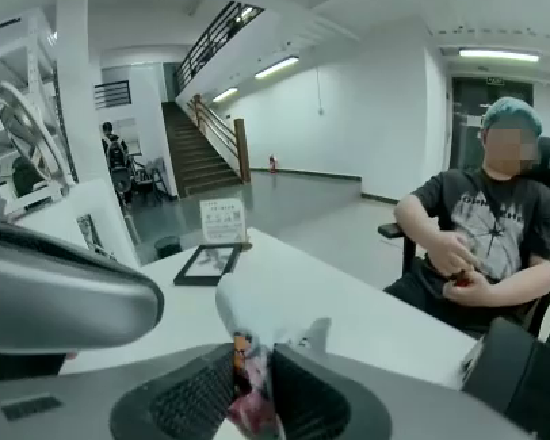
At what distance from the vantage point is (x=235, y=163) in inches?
175.52

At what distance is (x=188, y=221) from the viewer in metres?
2.450

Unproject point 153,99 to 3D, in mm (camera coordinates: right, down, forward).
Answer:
(-1946, -2061, 2863)

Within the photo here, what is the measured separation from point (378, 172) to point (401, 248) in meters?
1.757

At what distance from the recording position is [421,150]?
266.7 centimetres

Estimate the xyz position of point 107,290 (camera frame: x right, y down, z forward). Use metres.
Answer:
(-0.056, 0.022, 0.053)

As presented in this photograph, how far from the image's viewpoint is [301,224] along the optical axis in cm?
267.5

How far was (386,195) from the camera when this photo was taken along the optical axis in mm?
3273

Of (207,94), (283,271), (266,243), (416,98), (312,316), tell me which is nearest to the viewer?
(312,316)

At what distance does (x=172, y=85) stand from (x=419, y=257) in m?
7.432

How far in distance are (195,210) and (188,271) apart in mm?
2608

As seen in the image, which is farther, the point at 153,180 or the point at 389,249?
the point at 153,180

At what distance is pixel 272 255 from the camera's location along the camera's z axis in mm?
458

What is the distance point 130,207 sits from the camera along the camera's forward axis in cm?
343.7

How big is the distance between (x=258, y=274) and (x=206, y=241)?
0.197 metres

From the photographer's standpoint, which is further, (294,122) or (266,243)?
(294,122)

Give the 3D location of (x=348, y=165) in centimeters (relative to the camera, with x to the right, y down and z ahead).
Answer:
(135.0, -100.6, 366.7)

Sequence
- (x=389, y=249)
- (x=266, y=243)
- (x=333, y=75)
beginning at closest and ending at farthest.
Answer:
(x=266, y=243)
(x=389, y=249)
(x=333, y=75)

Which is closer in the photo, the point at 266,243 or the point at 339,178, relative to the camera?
the point at 266,243

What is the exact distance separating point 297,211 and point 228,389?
8.894ft

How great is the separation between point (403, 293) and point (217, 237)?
606 millimetres

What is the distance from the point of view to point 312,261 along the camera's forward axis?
420 millimetres

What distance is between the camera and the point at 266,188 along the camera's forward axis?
3779 millimetres
